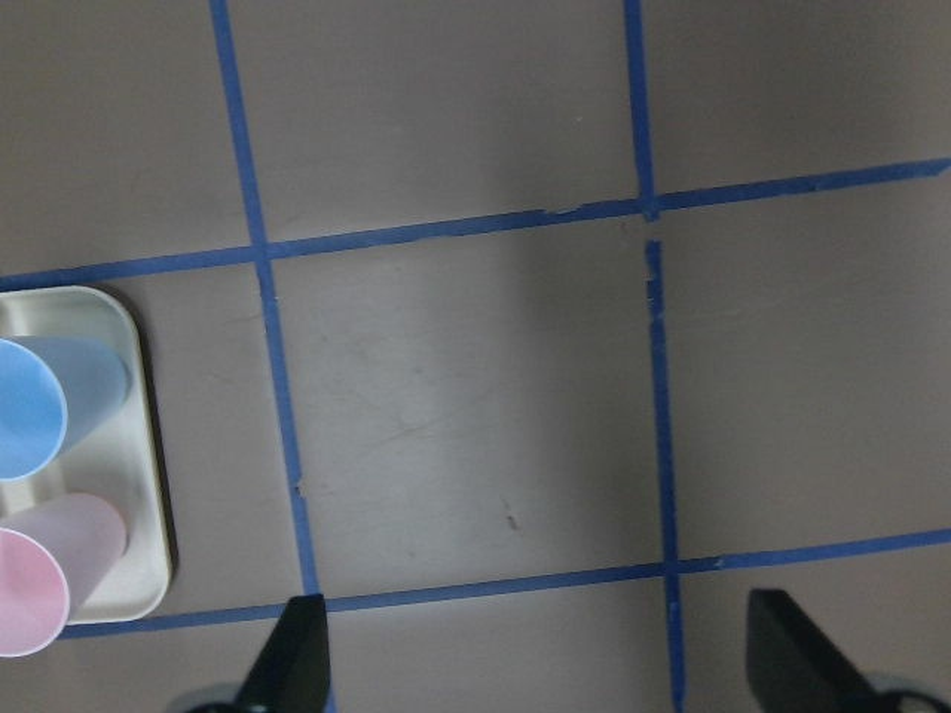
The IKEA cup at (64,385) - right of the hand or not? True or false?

False.

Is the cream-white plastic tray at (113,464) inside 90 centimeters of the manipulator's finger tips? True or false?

True.

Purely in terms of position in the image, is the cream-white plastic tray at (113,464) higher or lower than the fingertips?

Higher.

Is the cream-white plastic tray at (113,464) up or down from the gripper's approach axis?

Down.

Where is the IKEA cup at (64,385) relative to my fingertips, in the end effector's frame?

Left: 23.2 centimeters, up: 2.1 centimeters and forward: 20.3 centimeters.

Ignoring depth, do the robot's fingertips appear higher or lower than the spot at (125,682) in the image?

Higher.

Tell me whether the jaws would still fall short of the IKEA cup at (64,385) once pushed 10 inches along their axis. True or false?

False.

